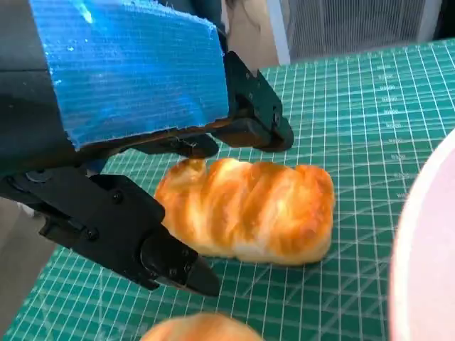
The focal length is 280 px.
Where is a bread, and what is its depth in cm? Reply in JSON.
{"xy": [259, 211], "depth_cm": 14.5}
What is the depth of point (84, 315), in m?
0.189
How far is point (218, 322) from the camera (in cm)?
12.6
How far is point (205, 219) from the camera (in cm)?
15.7
